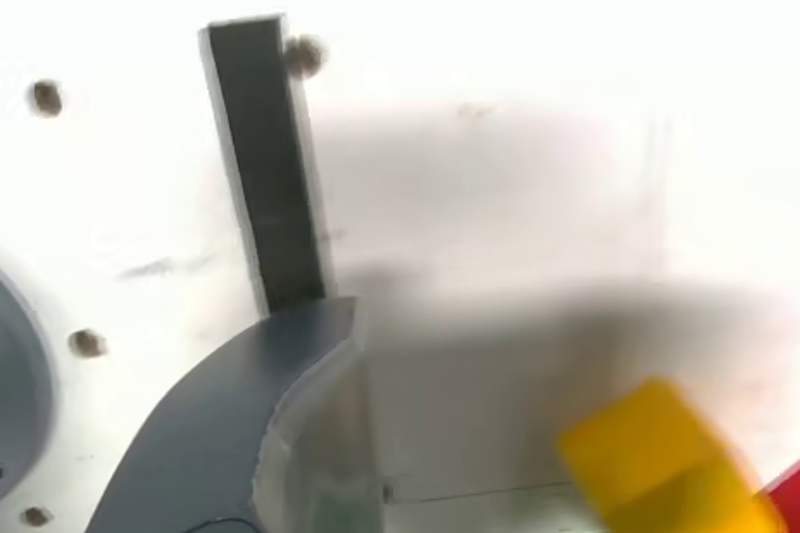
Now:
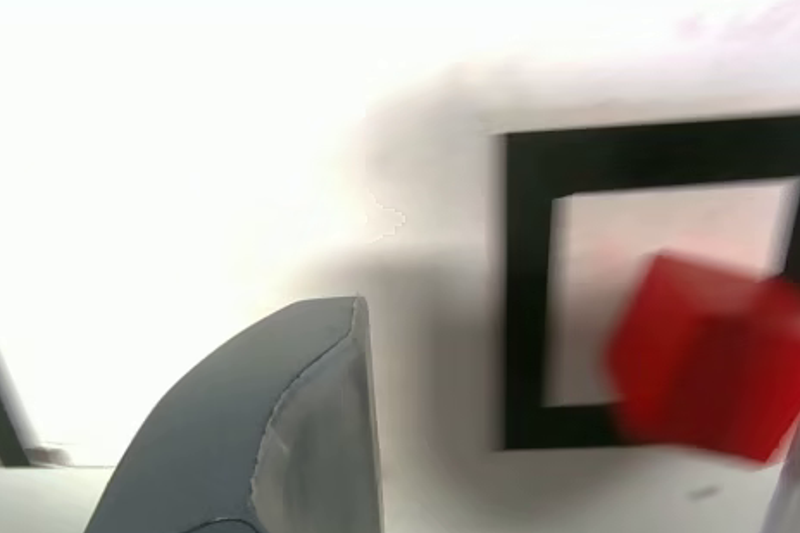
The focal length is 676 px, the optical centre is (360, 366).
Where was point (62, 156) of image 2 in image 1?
[490, 148]
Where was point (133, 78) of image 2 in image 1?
[594, 57]
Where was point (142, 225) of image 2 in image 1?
[559, 221]
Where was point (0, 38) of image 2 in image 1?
[454, 17]
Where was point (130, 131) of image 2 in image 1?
[574, 117]
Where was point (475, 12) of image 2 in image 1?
out of view
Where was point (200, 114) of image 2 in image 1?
[656, 95]
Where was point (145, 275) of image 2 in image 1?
[548, 277]
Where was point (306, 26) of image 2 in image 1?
out of view
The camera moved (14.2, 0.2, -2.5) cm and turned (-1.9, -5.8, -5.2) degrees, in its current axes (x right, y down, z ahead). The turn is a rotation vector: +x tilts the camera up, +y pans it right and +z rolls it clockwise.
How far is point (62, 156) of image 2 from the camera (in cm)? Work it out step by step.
Same point in image 1: (490, 148)
Lens distortion: small
With the camera's turn undone = (490, 148) rotated by (1.9, 5.8, 5.2) degrees = (586, 133)
Shift in x = 586 − 62 = 524 px
Pixels from centre = 586 − 360 = 226 px
Depth = (focal length × move right − pixels from centre × move ahead) / shift = (676 × 14.2 − 226 × (-2.5)) / 524 = (9599.2 − (-565)) / 524 = 10164.2 / 524 = 19.4 cm
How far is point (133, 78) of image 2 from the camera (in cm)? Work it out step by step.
Same point in image 1: (594, 57)
Lens distortion: small
With the camera's turn undone = (594, 57) rotated by (1.9, 5.8, 5.2) degrees = (708, 42)
Shift in x = 708 − 133 = 575 px
Pixels from centre = 708 − 360 = 348 px
Depth = (focal length × move right − pixels from centre × move ahead) / shift = (676 × 14.2 − 348 × (-2.5)) / 575 = (9599.2 − (-870)) / 575 = 10469.2 / 575 = 18.2 cm
